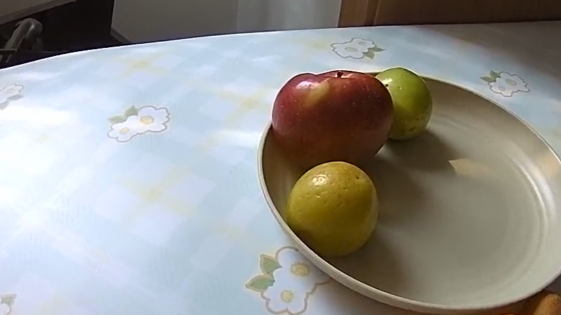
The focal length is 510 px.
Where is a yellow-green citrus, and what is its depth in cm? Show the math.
Position in the image: (332, 207)
Endpoints: (301, 175), (367, 241)
Size in pixels = √((367 − 301)² + (241 − 175)²) = 93 px
Actual size ≈ 4.6 cm
Distance = focal length × actual size / size in pixels = 510 × 4.6 / 93 = 25.2 cm
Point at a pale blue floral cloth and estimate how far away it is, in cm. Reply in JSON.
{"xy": [51, 210], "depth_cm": 26.3}
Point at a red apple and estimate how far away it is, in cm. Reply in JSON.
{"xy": [331, 116], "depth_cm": 26.7}
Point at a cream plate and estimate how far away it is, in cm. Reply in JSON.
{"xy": [490, 210], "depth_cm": 31.0}
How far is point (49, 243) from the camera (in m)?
0.249
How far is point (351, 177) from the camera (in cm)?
24.4
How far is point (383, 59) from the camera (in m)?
0.417
